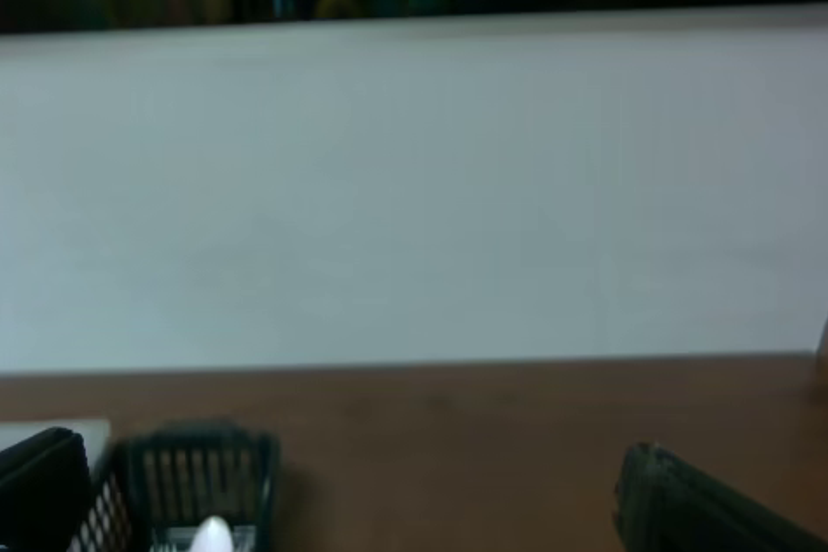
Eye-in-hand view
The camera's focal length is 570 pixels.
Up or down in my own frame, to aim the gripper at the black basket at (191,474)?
down
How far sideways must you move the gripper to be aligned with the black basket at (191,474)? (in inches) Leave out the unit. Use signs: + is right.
-4.6
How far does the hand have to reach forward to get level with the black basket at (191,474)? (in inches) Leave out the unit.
9.6
